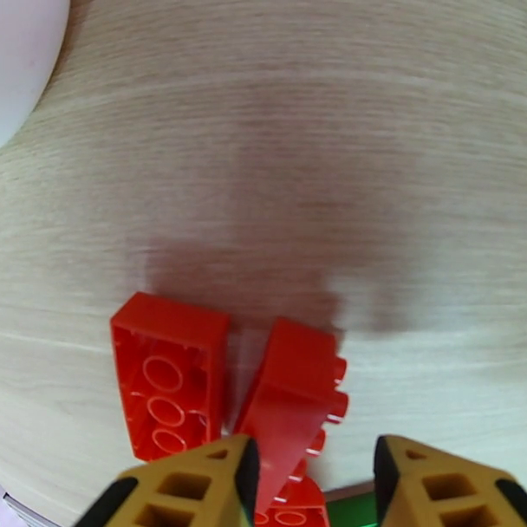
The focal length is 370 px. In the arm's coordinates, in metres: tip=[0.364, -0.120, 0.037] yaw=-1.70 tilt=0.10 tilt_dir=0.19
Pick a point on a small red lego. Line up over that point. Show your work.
Small red lego: at (169, 344)
Spot straight below the gripper: (321, 446)
Offset right in the picture ≈ -0.044 m
Offset up in the picture ≈ 0.023 m
Picture right, in the arm's axes = (cos(yaw), sin(yaw)) = (cos(-1.70), sin(-1.70)) = (-0.129, -0.992)
Picture up, in the arm's axes = (-sin(yaw), cos(yaw)) = (0.992, -0.129)
Move = offset right * picture right + offset up * picture up = -0.044 * (-0.129, -0.992) + 0.023 * (0.992, -0.129) = (0.028, 0.041) m
Goal = tip + move = (0.364, -0.120) + (0.028, 0.041) = (0.392, -0.079) m
Length of the move = sqrt(0.028^2 + 0.041^2) = 0.050 m
Already lined up (within 0.02 m)? 0.050 >= 0.02, so no
